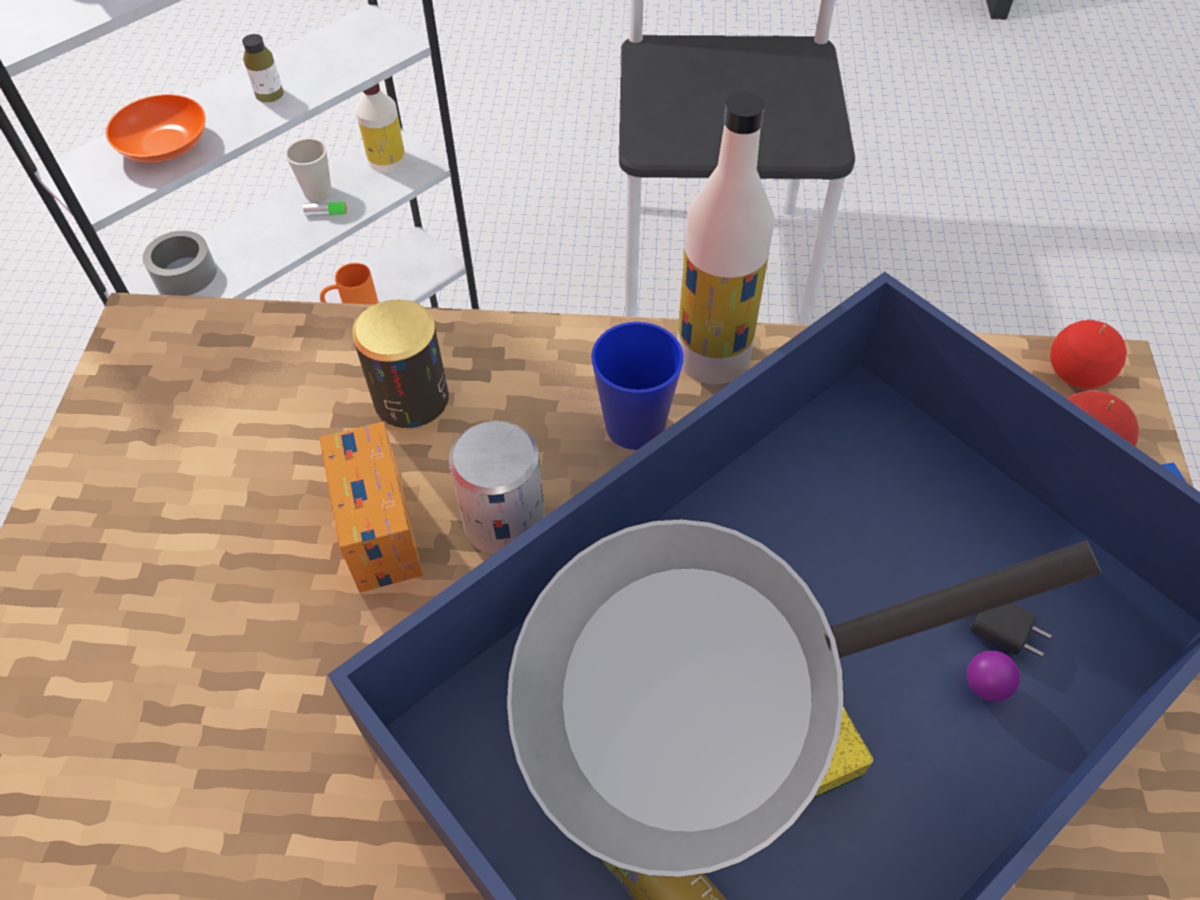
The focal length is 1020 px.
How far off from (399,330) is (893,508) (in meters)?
0.476

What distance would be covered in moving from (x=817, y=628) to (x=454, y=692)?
312mm

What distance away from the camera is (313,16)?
9.716 ft

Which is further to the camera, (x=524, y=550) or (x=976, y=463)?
(x=976, y=463)

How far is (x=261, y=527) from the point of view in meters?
0.930

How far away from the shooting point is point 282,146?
8.628 ft

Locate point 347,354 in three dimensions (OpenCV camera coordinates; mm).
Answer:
(-258, -98, 1047)

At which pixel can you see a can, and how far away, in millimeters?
[401,363], 909 millimeters

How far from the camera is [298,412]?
3.297 feet

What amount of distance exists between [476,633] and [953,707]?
38.9 centimetres

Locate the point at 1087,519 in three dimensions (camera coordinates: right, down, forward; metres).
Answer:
(0.430, 0.061, 0.902)

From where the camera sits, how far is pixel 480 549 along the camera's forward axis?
35.72 inches

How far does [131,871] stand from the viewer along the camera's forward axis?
76.1cm

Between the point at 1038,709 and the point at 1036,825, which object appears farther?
the point at 1038,709

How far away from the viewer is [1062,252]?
2.389m

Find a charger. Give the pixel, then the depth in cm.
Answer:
(1008, 628), 84.1 cm

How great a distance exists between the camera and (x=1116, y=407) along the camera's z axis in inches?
36.00

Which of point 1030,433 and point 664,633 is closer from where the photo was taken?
point 664,633

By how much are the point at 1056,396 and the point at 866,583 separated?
0.731ft
